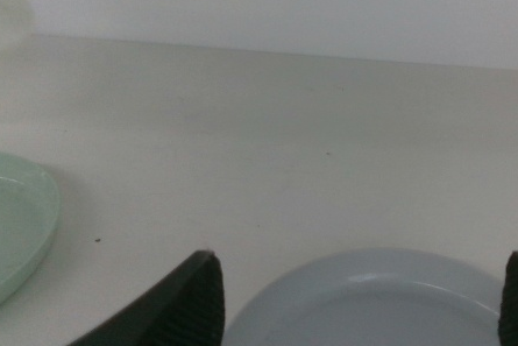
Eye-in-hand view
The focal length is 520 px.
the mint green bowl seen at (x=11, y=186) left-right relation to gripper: left
